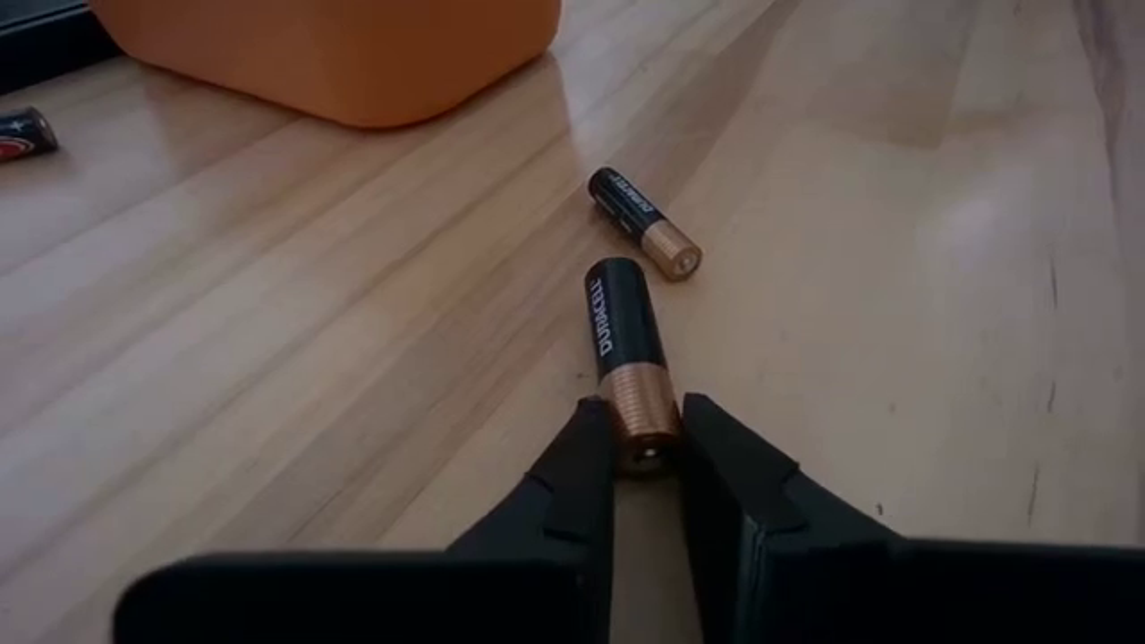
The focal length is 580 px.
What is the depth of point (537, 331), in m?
0.134
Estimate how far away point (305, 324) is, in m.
0.137
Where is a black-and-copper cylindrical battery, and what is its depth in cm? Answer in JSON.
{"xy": [637, 392], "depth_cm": 10.4}
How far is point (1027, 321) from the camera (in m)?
0.132
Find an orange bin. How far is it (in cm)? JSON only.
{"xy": [371, 63], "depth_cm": 18.1}
